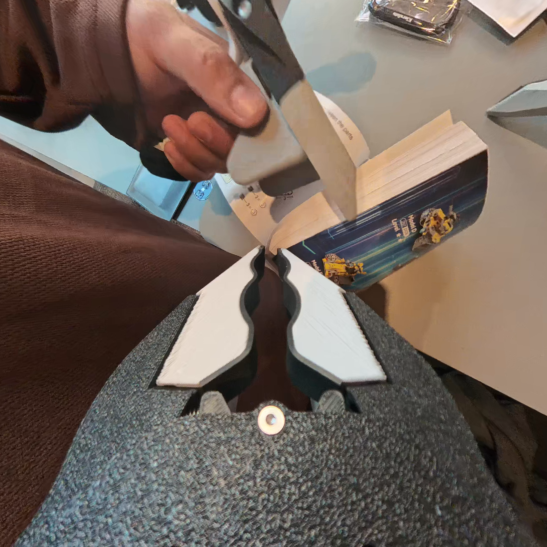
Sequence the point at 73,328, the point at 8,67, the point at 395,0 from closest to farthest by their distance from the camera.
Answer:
1. the point at 73,328
2. the point at 8,67
3. the point at 395,0

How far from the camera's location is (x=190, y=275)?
20.6 centimetres

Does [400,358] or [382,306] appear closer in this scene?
[400,358]

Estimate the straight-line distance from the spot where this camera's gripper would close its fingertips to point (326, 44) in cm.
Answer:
23.9

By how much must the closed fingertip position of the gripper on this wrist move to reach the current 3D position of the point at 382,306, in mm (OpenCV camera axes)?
(99, 44, 55)

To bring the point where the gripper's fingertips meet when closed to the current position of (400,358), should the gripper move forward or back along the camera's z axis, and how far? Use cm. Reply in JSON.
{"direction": "back", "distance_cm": 8.2}

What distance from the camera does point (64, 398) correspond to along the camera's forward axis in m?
0.107

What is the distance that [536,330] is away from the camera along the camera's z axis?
0.175 meters

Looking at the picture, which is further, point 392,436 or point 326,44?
point 326,44

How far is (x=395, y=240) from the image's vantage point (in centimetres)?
13.5

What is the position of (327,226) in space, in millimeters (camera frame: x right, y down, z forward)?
(31, -27, 131)

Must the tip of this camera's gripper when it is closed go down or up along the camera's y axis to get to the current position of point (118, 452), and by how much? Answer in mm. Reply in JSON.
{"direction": "down", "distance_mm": 52}

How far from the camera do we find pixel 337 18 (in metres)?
0.230

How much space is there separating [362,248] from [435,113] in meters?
0.168

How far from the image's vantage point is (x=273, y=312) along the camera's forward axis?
0.234 metres

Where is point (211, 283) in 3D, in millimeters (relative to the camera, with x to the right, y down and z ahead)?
(-28, 4, 102)

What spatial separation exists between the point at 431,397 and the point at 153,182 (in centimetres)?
44.9

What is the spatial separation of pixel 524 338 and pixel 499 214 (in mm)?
99

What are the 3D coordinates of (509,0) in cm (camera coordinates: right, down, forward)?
(18.5, -21.3, 18.0)

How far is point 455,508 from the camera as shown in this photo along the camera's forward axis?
0.040 m

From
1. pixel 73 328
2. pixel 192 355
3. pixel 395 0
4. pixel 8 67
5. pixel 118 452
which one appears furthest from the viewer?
pixel 395 0

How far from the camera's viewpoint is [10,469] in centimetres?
8.8

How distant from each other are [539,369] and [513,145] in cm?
17.6

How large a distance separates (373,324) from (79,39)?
0.220 metres

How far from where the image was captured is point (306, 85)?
100 millimetres

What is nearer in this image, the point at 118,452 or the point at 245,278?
the point at 118,452
